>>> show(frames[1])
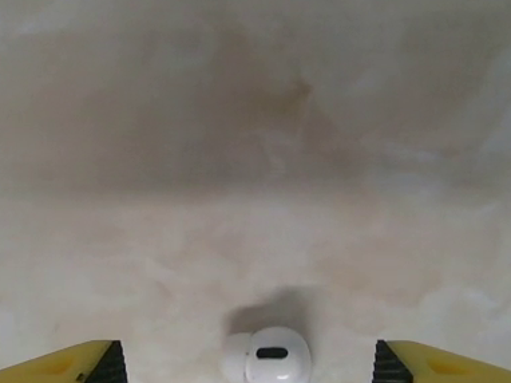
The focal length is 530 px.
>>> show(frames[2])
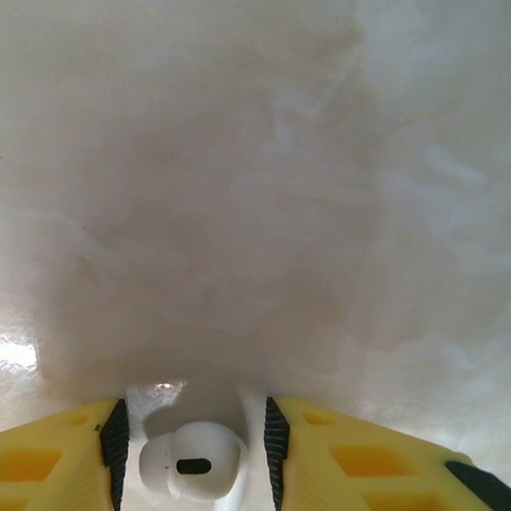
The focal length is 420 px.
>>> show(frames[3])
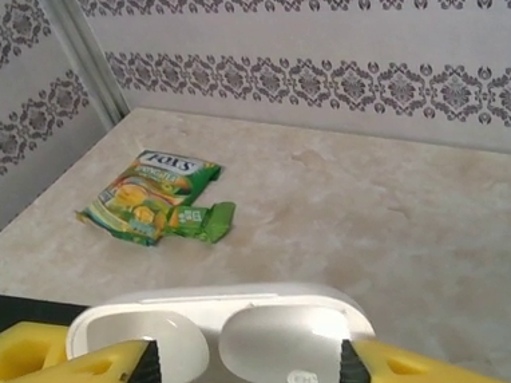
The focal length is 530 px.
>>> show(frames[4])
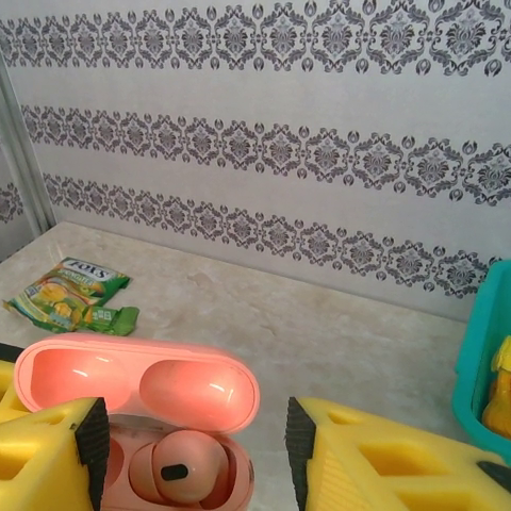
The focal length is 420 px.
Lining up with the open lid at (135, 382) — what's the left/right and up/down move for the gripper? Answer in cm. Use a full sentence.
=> Lining the jaws up with the open lid at (135, 382) requires a translation of 1.5 centimetres left and 0.1 centimetres up.
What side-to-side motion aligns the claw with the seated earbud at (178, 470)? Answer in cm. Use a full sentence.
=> Laterally, the seated earbud at (178, 470) lies away from the gripper tips by 0.5 centimetres left.
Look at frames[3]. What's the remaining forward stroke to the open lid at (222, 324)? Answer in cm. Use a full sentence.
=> The forward distance from the fingertips along the gripper's pointing direction to the open lid at (222, 324) is 0.6 centimetres.
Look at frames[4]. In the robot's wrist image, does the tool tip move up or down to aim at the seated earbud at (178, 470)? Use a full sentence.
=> To be aimed dead at the seated earbud at (178, 470), I should move in my camera view down.
